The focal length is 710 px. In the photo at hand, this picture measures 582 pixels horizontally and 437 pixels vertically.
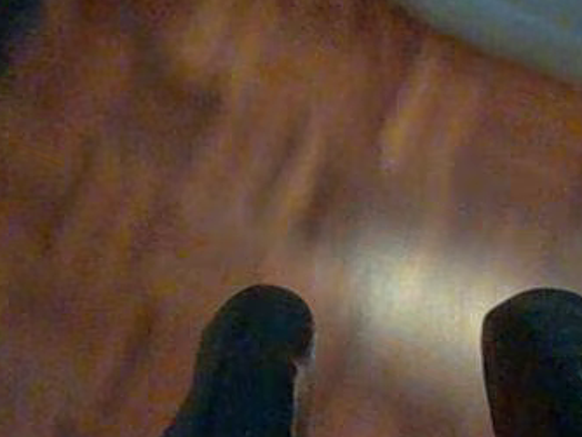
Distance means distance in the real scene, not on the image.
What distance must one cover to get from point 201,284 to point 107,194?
14.1 centimetres

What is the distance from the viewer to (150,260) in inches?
28.14

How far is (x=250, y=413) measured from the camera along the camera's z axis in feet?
0.232

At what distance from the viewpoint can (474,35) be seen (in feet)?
2.342

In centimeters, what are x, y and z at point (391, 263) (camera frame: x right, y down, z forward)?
(9.5, 4.4, 66.7)

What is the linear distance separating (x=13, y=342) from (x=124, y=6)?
0.374 meters

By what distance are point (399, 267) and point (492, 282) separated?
87 mm

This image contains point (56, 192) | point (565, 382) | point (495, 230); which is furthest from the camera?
point (56, 192)

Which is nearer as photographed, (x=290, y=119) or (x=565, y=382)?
(x=565, y=382)

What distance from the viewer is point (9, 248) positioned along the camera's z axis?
747mm

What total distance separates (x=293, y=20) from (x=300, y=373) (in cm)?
70.7

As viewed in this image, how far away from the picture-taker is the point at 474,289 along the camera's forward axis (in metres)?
0.645

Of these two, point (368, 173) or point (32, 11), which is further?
point (32, 11)

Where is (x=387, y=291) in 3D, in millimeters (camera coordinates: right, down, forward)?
(91, 70, 660)

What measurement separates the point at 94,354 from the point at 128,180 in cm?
17.9

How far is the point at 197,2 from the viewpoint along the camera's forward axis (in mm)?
784

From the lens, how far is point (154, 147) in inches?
29.44

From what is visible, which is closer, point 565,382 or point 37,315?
point 565,382

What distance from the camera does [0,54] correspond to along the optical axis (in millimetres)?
800

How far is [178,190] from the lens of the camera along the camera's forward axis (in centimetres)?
73.0

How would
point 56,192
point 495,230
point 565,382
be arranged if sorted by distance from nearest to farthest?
1. point 565,382
2. point 495,230
3. point 56,192

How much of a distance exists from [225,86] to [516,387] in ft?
2.258

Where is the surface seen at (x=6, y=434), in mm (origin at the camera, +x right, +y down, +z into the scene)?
(-277, 212, 693)
